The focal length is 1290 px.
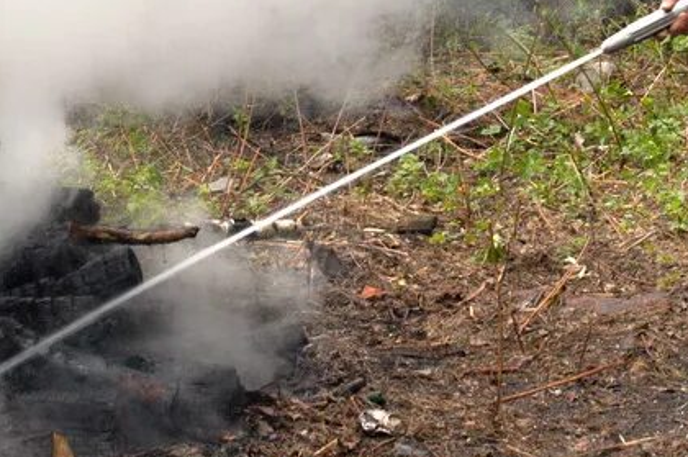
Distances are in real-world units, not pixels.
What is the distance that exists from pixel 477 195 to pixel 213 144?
1.60 m

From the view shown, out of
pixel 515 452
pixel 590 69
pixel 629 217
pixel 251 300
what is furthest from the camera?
pixel 590 69

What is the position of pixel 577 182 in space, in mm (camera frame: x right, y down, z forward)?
(1170, -229, 6381)

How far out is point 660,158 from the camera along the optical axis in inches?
260

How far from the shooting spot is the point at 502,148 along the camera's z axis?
6873mm

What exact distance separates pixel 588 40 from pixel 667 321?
3.51 meters

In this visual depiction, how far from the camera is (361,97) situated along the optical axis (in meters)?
7.38

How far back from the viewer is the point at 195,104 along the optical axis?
7124 millimetres

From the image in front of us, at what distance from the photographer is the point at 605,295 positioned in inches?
205

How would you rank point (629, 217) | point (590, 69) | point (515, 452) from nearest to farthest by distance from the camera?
point (515, 452)
point (629, 217)
point (590, 69)

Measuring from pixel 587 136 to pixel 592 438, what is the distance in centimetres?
316

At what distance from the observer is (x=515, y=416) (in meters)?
4.22

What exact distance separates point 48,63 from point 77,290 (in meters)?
1.32

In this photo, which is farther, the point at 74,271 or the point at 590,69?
the point at 590,69

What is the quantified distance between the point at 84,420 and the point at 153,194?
8.80ft

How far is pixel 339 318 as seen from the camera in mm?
5077

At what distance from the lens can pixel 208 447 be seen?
393cm

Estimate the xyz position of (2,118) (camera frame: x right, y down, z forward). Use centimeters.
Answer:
(-125, -41, 480)

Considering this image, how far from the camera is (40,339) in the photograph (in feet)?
13.6

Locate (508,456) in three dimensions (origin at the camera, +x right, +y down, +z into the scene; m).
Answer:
(0.51, 0.69, 3.97)

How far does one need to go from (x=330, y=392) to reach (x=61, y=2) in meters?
2.18

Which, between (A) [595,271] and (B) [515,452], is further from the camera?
(A) [595,271]

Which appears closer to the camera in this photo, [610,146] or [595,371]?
[595,371]
